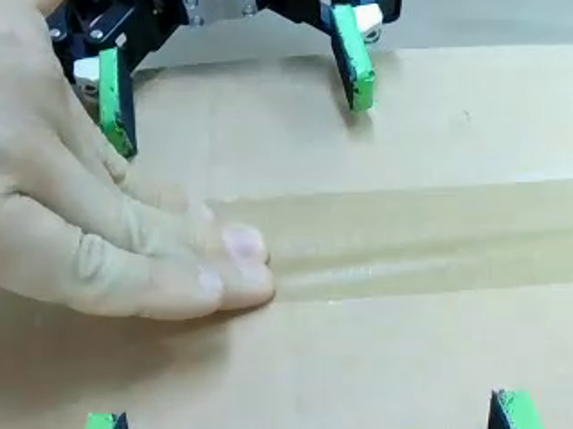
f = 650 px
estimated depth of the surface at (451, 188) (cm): 21.4
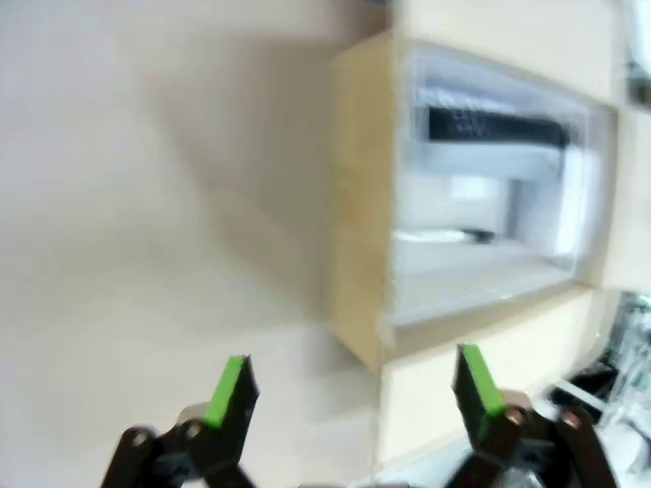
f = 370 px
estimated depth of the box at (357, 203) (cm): 28.3
